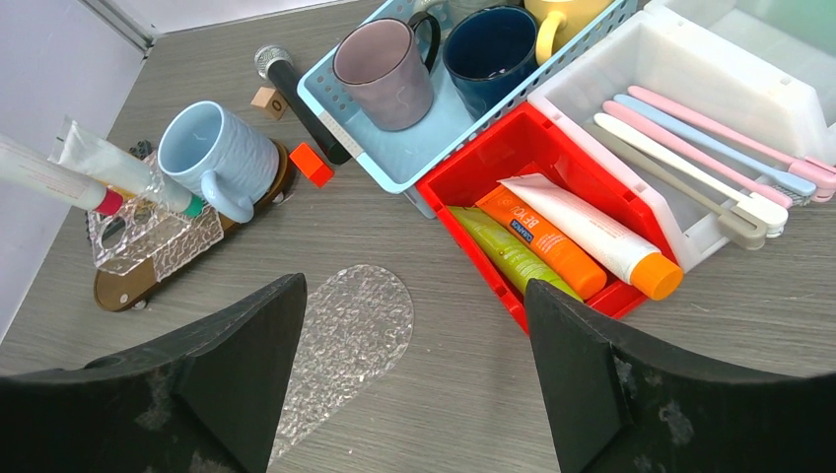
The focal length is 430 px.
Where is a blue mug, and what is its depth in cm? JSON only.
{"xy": [216, 155], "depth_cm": 42.9}
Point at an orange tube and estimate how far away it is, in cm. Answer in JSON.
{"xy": [500, 204], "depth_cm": 40.3}
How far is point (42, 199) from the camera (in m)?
0.716
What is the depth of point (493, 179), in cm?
40.8
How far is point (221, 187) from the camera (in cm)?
43.2
